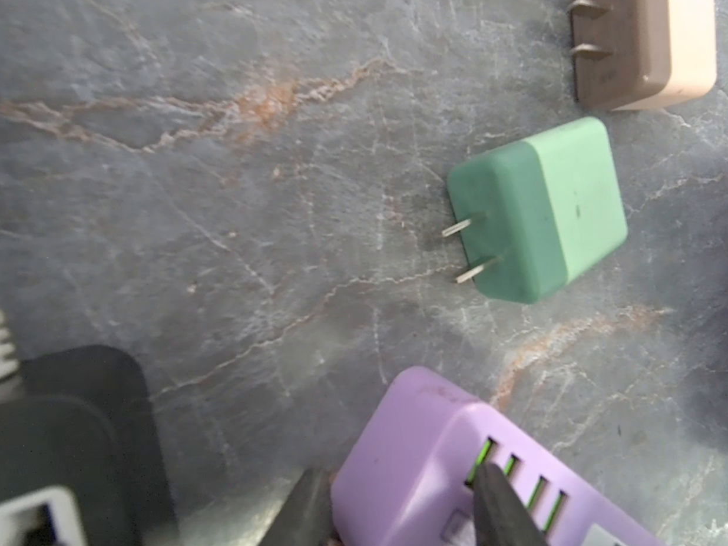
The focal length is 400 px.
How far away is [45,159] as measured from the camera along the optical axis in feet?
0.293

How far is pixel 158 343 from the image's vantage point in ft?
0.325

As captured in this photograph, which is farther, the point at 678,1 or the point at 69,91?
the point at 678,1

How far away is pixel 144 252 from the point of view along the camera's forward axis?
97 millimetres

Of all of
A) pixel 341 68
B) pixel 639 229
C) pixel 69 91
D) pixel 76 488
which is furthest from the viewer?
pixel 639 229

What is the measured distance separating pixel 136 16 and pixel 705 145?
22.8cm

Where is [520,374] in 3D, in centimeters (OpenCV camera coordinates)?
(5.7, 3.4, 14.0)

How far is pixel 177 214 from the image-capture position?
0.099 m

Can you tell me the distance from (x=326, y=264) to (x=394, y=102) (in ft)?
0.162

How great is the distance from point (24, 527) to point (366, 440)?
7.2 cm

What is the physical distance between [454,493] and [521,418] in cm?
5.8

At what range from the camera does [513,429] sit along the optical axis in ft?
0.332

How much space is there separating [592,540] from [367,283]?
0.097 metres

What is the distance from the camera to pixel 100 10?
91 mm

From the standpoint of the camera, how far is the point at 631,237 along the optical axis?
15.8cm

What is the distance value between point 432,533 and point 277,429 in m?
0.046

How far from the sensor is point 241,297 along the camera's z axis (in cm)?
10.5

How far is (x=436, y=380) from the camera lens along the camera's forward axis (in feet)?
0.374

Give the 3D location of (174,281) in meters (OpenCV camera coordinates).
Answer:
(-0.045, 0.002, 0.099)

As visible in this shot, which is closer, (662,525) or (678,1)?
(678,1)

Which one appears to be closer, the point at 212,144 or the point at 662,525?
the point at 212,144

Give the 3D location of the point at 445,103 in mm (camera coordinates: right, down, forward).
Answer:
(26, -50, 123)

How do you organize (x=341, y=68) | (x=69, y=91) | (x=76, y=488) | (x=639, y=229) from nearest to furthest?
(x=76, y=488) → (x=69, y=91) → (x=341, y=68) → (x=639, y=229)
